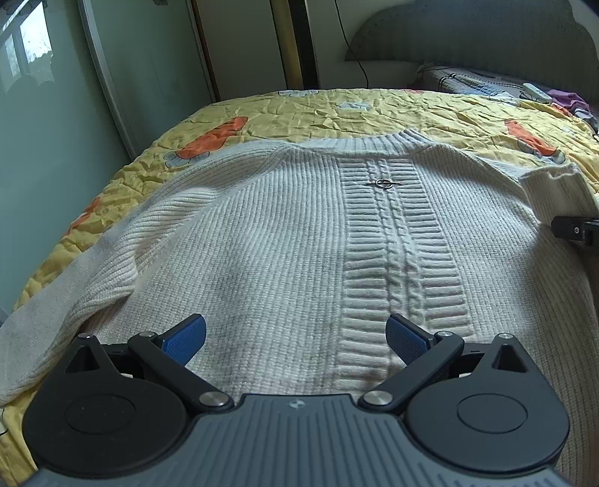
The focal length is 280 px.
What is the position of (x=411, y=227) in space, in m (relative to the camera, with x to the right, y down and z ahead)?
(0.102, -0.019, 0.234)

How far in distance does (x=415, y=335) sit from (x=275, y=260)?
133mm

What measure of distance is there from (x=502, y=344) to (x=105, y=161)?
1.002 meters

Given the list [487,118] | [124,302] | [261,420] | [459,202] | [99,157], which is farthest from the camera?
[99,157]

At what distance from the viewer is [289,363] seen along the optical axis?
0.155m

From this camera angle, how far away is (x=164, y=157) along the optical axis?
429 mm

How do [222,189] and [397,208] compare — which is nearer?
[397,208]

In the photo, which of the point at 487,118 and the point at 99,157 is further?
the point at 99,157

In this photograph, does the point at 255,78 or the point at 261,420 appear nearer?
the point at 261,420

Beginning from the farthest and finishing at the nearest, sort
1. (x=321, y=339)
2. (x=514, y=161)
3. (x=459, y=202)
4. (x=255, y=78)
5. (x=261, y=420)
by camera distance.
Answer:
(x=255, y=78), (x=514, y=161), (x=459, y=202), (x=321, y=339), (x=261, y=420)

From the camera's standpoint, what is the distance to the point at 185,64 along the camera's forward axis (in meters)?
1.073

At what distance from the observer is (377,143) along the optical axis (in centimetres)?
33.1

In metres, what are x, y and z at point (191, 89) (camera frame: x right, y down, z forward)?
(-0.520, -0.790, 1.160)

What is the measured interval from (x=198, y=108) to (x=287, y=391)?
4.743 feet

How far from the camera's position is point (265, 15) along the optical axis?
1.053 metres

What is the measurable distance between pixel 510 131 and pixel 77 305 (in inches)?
26.84

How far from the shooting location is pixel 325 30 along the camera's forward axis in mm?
1050

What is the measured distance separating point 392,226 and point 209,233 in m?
0.166

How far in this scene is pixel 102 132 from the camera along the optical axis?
2.271 ft

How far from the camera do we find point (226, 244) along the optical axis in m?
0.238

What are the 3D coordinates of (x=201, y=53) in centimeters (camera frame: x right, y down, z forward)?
(-51.7, -106.3, 118.7)

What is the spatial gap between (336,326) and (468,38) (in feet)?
5.392

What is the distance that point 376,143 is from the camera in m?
0.332
